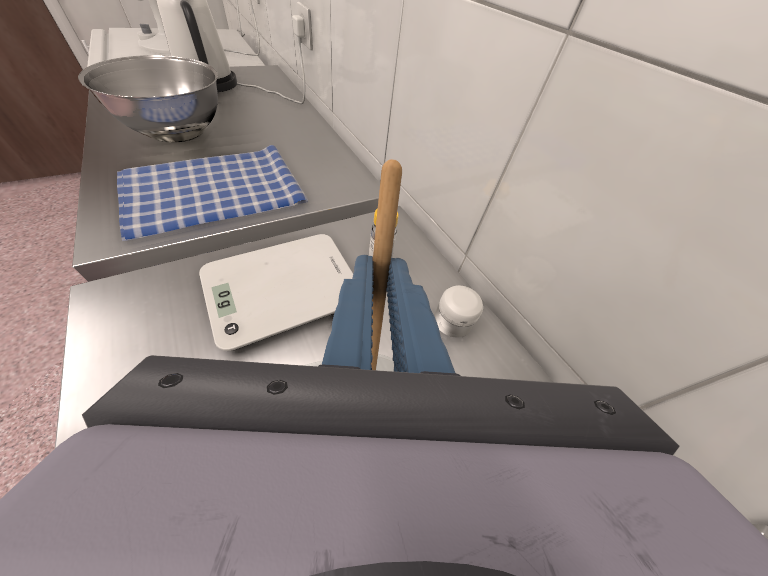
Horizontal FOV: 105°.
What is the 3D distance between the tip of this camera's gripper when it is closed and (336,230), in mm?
396

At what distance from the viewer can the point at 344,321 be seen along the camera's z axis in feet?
0.39

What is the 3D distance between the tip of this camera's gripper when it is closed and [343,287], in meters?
0.06

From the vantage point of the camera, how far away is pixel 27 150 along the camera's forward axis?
5.751 ft

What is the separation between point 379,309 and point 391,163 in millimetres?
96

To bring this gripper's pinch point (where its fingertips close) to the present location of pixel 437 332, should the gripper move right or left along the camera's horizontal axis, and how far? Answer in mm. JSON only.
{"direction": "right", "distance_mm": 25}

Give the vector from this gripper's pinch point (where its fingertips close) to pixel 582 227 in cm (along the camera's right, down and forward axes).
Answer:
(22.4, -5.6, 11.9)

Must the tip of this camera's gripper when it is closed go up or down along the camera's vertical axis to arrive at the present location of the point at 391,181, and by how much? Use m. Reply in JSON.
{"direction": "up", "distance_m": 0.051}

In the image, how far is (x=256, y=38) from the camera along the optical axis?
50.99 inches

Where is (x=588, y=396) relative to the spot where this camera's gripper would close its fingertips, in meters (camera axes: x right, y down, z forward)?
(0.058, 0.040, -0.129)

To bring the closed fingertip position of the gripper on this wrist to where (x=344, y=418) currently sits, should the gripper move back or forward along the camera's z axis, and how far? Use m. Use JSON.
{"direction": "back", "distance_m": 0.144}

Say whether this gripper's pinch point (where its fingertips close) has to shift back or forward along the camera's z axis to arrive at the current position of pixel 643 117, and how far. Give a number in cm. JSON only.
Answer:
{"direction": "forward", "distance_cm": 4.6}

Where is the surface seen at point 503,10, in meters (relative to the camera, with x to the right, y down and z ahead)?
(0.135, -0.312, 0.331)

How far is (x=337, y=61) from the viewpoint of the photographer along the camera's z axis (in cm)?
70.6

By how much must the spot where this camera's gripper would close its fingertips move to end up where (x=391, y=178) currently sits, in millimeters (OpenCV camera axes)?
(7, -53, -37)

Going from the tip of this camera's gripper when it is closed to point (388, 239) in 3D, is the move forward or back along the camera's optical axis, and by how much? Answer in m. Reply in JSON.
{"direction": "back", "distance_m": 0.021}

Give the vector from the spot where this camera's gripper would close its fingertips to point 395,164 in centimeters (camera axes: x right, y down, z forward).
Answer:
(0.9, -6.0, -3.9)

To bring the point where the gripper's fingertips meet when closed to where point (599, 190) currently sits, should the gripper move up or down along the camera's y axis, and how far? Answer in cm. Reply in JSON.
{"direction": "up", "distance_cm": 8.9}
